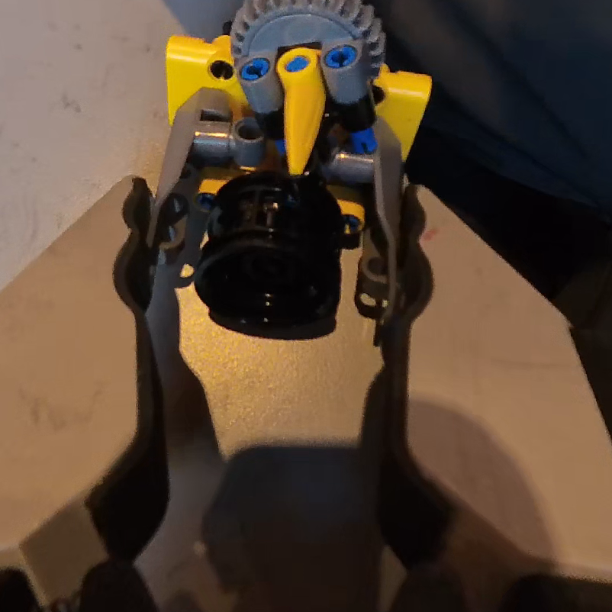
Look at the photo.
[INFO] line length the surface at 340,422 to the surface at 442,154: 256 mm.
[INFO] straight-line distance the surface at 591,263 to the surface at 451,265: 253 mm.
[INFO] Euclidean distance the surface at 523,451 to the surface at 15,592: 58 mm.
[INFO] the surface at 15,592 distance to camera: 64 mm.
